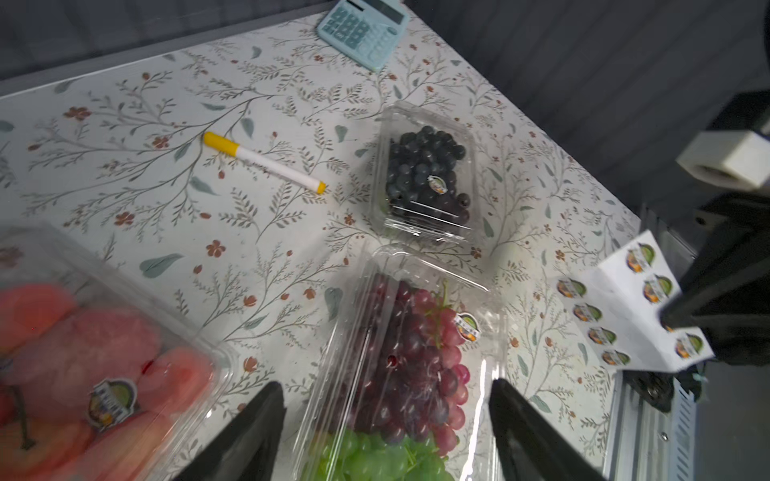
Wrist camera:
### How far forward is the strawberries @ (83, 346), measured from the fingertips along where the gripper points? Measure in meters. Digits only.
0.058

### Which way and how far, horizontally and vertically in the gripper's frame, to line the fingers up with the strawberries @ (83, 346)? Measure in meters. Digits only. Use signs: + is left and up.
0.185, -0.042

